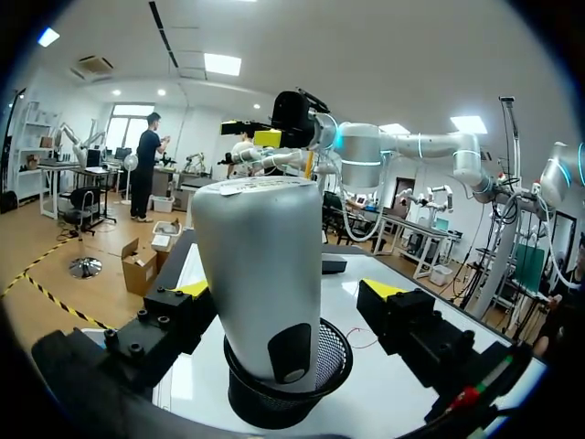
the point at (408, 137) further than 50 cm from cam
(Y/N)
Y
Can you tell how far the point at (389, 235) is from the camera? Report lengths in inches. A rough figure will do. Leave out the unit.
203
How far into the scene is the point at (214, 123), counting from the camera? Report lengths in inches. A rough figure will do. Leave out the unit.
171
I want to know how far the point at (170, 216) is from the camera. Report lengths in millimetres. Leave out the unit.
2889
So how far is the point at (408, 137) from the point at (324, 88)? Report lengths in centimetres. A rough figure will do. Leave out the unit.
279
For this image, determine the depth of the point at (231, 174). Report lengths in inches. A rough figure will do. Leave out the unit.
102
